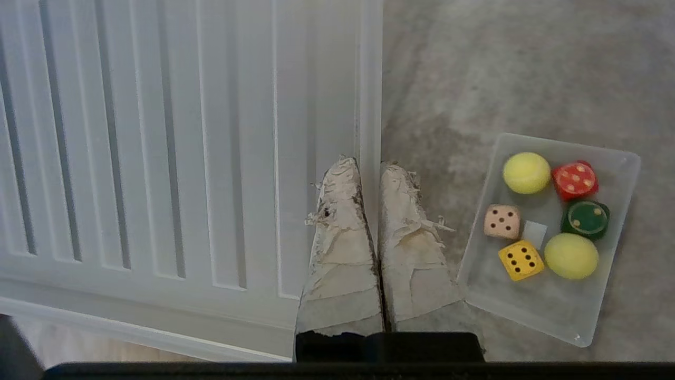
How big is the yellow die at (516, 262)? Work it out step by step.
Physical size: about 5.2 cm
Edge pixels: (505, 268), (537, 252)
Apparent size = sqrt((537 - 505)^2 + (268 - 252)^2) = 36 px
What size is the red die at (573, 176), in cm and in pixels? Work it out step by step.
Physical size: about 5.6 cm
Edge pixels: (570, 163), (580, 197)
Apparent size = sqrt((580 - 570)^2 + (197 - 163)^2) = 35 px
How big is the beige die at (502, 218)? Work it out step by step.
Physical size: about 5.2 cm
Edge pixels: (501, 237), (503, 205)
Apparent size = sqrt((503 - 501)^2 + (237 - 205)^2) = 32 px
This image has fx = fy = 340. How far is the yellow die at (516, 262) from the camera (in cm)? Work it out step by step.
Depth = focal length * physical size / apparent size = 340 * 5.2 / 36 = 49.1 cm
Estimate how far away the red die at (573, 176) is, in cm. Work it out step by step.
Depth = focal length * physical size / apparent size = 340 * 5.6 / 35 = 54.4 cm
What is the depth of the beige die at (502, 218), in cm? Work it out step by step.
Depth = focal length * physical size / apparent size = 340 * 5.2 / 32 = 55.2 cm
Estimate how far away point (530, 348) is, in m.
0.530
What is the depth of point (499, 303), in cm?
56.1
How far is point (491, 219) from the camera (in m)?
0.547
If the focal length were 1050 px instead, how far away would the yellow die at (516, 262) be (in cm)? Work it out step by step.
Depth = focal length * physical size / apparent size = 1050 * 5.2 / 36 = 151.7 cm
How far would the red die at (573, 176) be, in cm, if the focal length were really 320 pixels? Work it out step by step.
Depth = focal length * physical size / apparent size = 320 * 5.6 / 35 = 51.2 cm
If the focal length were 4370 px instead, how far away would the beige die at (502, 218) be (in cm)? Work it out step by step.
Depth = focal length * physical size / apparent size = 4370 * 5.2 / 32 = 710.1 cm
